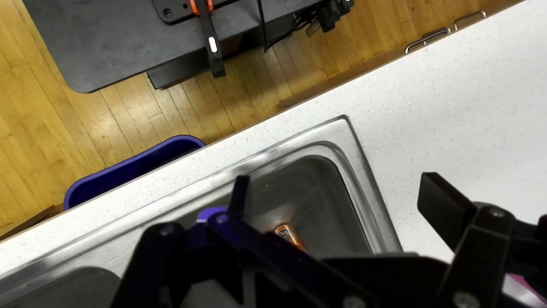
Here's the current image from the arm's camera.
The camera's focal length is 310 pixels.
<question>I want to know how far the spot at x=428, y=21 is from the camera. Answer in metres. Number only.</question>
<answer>1.43</answer>
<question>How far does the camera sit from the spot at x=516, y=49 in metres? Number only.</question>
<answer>0.54</answer>
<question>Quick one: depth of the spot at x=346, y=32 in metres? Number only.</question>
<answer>1.37</answer>
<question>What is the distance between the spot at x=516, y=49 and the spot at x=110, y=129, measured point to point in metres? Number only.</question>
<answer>1.30</answer>
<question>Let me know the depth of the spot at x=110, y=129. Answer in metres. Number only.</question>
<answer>1.25</answer>
